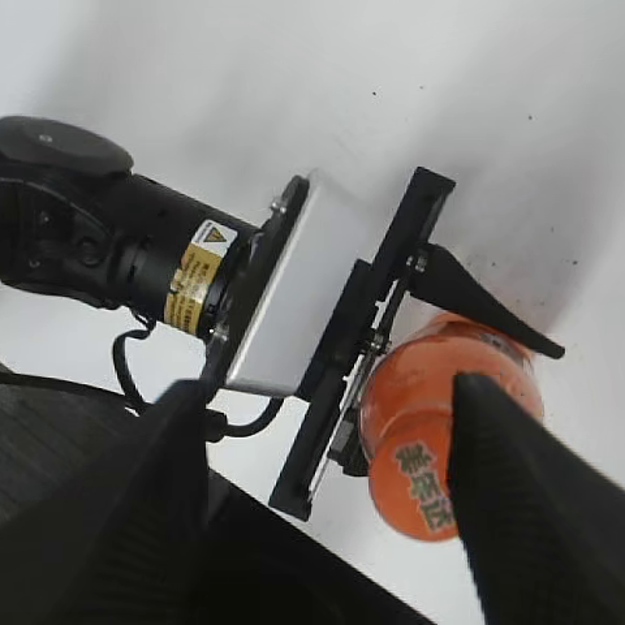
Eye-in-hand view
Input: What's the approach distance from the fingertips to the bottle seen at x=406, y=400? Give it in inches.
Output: 2.1
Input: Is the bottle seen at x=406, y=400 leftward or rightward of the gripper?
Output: right
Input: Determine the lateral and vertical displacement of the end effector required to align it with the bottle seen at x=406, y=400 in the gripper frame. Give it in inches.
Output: right by 0.9 and down by 1.2
